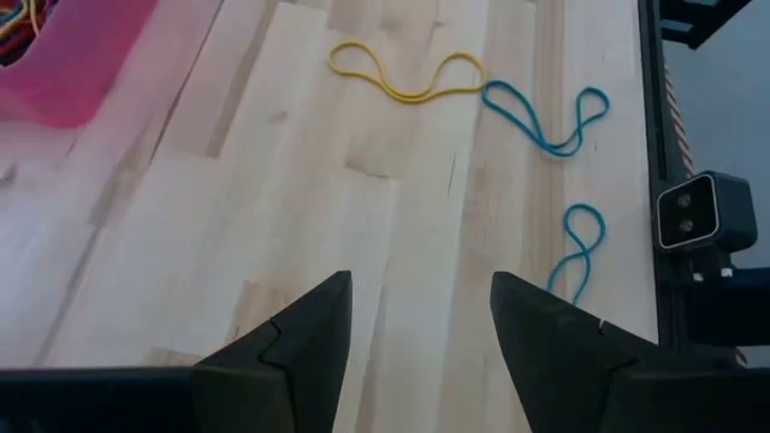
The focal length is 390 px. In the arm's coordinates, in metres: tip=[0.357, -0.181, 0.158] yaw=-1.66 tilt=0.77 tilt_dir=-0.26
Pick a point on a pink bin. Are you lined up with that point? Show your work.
Pink bin: pixel (57, 82)
Spot straight below the gripper: (366, 345)
Error right in the image: about -0.204 m
Error up in the image: about 0.152 m
Image right, in the arm's axes = (cos(yaw), sin(yaw)) = (cos(-1.66), sin(-1.66)) = (-0.089, -0.996)
Image up, in the arm's axes = (-sin(yaw), cos(yaw)) = (0.996, -0.089)
Move = error right * image right + error up * image up = -0.204 * (-0.089, -0.996) + 0.152 * (0.996, -0.089) = (0.170, 0.190) m
Goal = tip + move = (0.357, -0.181) + (0.170, 0.190) = (0.527, 0.009) m
Distance to move = sqrt(0.170^2 + 0.190^2) = 0.255 m
Lined up (within 0.02 m)? 0.255 >= 0.02, so no
